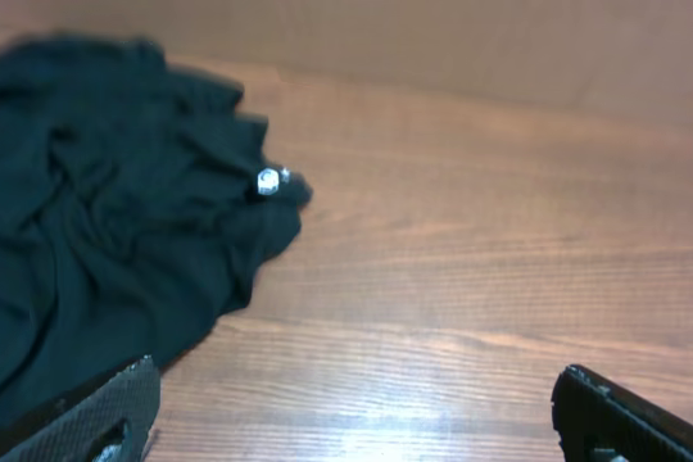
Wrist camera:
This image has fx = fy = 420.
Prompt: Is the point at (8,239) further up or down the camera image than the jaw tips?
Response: Up.

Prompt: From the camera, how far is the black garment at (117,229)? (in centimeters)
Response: 32.7 cm.

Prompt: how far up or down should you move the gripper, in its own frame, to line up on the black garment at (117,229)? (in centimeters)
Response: Down 7.0 cm.

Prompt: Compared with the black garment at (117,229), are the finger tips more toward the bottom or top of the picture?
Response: Bottom.

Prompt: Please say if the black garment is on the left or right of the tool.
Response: Left.

